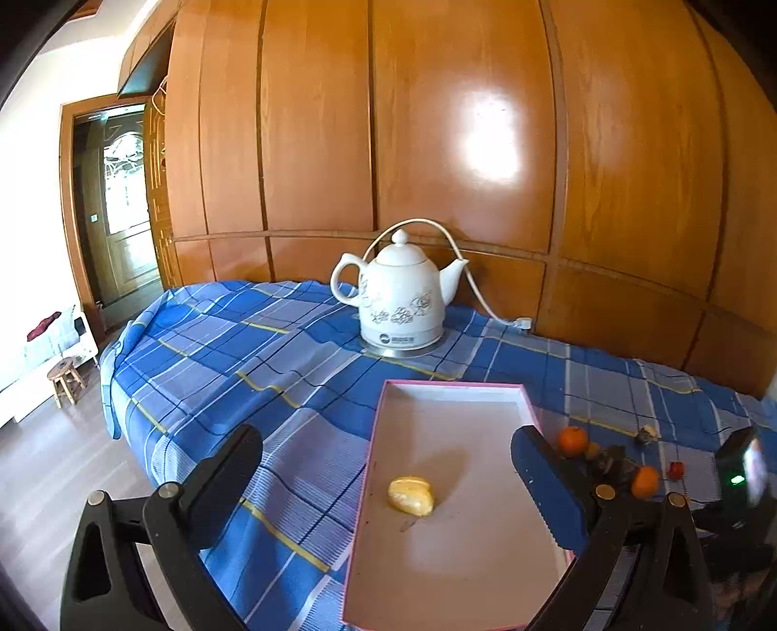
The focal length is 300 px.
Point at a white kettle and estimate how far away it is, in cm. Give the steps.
Location: (401, 297)
Endpoints: (368, 343), (415, 245)
Size in the image = sqrt((415 - 368)**2 + (343 - 245)**2) = 109 px
Physical size ~ 18.3 cm
Depth = focal length * physical size / size in the image = 300 * 18.3 / 109 = 50.4 cm
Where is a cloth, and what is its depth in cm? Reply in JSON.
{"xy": [233, 359], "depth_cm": 50.9}
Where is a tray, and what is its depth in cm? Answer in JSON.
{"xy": [465, 548], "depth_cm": 21.3}
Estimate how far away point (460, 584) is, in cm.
18.3
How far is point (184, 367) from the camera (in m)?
0.485
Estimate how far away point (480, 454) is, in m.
0.312
